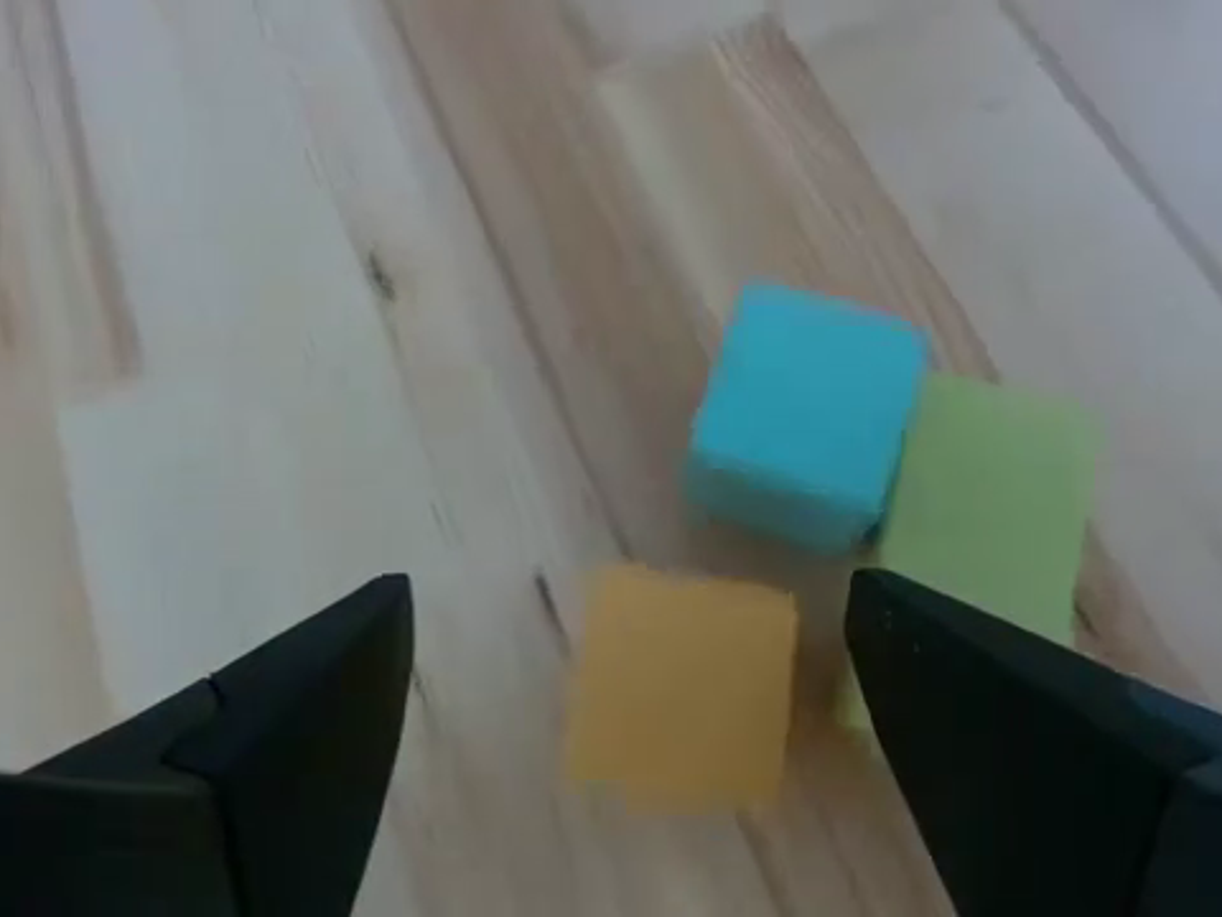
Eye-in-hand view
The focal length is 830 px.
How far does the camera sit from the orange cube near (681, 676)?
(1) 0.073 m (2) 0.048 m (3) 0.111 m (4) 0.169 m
(3)
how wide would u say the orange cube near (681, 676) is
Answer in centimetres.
2.9 cm.
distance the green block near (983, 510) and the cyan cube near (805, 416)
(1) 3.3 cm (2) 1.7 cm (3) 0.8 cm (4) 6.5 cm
(1)
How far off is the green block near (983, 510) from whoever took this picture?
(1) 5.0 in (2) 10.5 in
(1)
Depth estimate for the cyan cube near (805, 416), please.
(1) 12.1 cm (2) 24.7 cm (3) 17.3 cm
(1)
